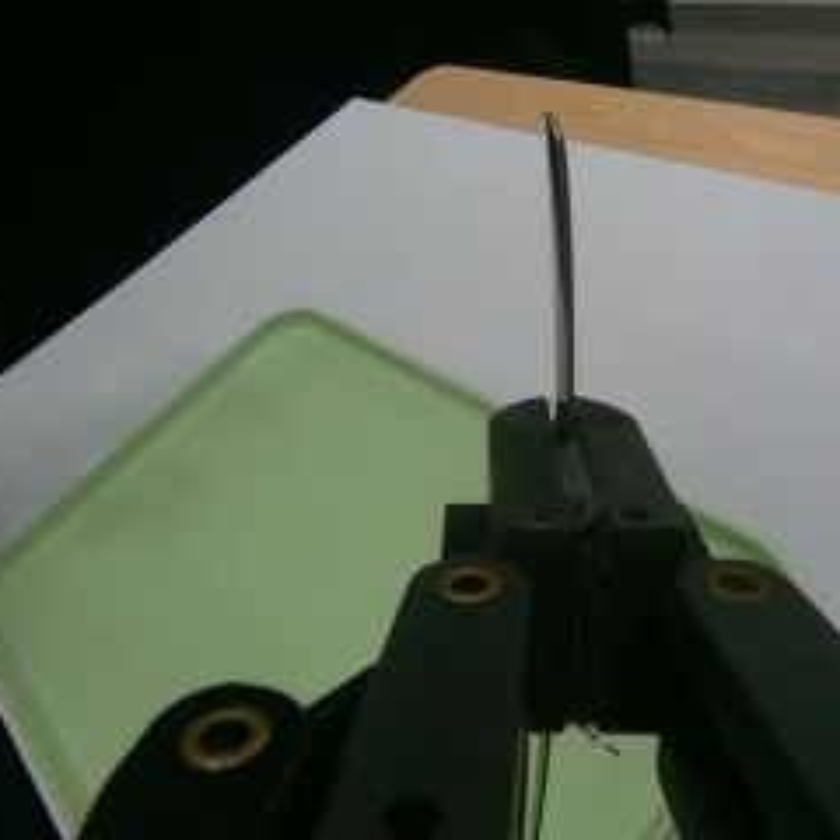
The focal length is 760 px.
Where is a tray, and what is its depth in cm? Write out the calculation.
Pixel: (211, 568)
Endpoints: (26, 747), (443, 379)
Span in pixels = sqrt((443 - 26)^2 + (747 - 379)^2) = 556 px
Physical span ≈ 27.1 cm
Distance from the camera = focal length * physical span / span in pixels = 760 * 27.1 / 556 = 37.0 cm
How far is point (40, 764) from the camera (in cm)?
34.7
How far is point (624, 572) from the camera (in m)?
0.079
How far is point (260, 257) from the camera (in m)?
0.576
